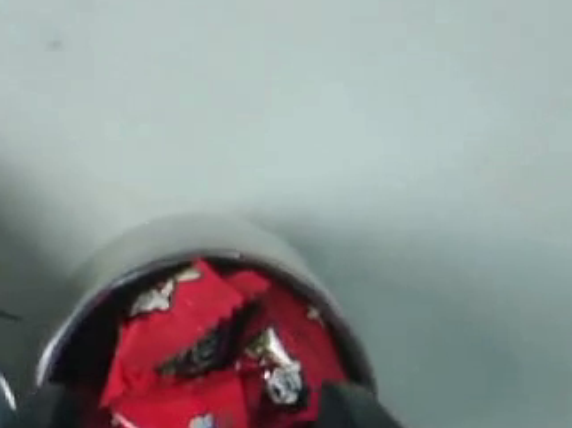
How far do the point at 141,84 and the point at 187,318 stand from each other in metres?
0.098

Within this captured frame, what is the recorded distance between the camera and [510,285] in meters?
0.254

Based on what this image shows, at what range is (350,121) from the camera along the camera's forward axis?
0.800 feet

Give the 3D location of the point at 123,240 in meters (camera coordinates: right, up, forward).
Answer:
(-0.044, -0.007, 0.234)

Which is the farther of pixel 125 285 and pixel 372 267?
pixel 372 267

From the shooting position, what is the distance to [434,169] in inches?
9.77

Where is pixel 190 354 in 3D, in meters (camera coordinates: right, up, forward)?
(-0.017, -0.026, 0.160)

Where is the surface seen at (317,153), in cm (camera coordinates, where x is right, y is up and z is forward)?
(0.8, 1.7, 24.3)

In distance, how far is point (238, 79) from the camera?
23.9cm

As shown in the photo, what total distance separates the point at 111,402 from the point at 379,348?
105 mm

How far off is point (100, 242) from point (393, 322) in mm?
85

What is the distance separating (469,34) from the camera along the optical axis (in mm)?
246

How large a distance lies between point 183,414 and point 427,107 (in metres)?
0.123

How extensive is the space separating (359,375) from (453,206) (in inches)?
3.45

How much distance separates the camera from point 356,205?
246 mm

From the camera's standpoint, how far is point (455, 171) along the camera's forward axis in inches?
9.80

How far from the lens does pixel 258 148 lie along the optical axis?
0.241 metres

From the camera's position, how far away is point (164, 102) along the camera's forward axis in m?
0.236

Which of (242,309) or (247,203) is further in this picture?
(247,203)

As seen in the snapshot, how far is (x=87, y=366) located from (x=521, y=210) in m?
0.137

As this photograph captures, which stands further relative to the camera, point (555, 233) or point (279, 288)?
point (555, 233)
